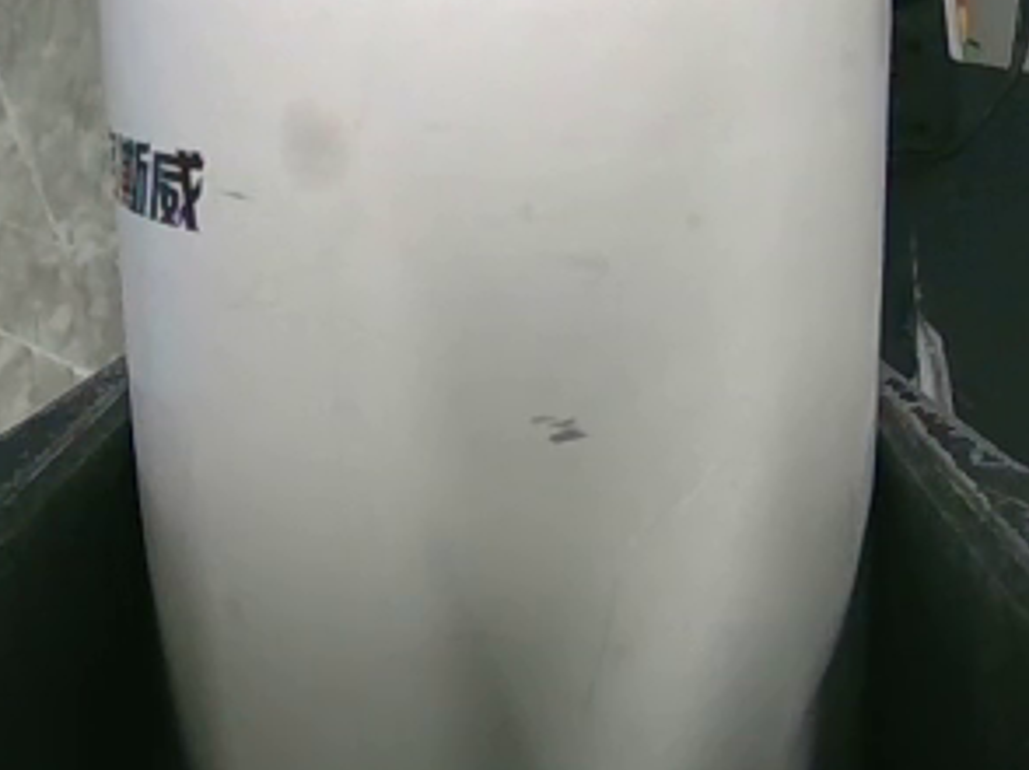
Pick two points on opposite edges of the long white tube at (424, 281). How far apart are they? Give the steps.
Real size ≈ 5.6 cm
Edge pixels: (124, 281), (880, 281)
Size in the image = 880 − 124 = 756 px
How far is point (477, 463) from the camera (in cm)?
8.9
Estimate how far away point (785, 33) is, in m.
0.091
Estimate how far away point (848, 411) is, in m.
0.103
